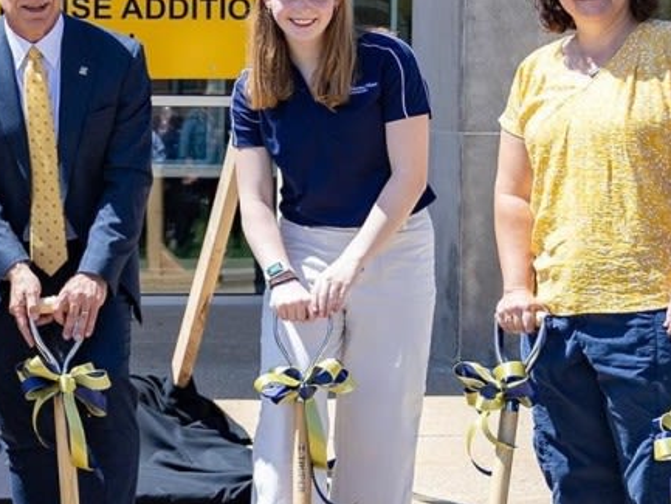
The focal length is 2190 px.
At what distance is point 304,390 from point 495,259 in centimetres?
474

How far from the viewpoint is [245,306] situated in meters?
11.5

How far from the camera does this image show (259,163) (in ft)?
17.8

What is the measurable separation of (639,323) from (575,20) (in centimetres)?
71

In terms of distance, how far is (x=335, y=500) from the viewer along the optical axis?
5.43 metres

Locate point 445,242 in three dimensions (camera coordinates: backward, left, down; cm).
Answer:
(-991, -48, -4)

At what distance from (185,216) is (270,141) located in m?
5.91

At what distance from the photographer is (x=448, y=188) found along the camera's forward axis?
990 cm

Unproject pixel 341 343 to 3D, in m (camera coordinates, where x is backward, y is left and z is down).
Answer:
(-5.39, -0.01, 0.22)

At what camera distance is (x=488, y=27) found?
978 centimetres

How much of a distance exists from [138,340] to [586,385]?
545 centimetres

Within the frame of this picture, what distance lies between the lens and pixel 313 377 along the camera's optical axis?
516 centimetres

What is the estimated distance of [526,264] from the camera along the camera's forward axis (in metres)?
5.24

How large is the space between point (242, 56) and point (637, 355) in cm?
434

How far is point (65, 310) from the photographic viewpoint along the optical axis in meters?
5.37

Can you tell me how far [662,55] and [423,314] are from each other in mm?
902

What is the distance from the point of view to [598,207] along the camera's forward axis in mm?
5014

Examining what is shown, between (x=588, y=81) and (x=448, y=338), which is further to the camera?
(x=448, y=338)

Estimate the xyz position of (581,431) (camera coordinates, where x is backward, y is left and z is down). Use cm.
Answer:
(-514, -56, 41)
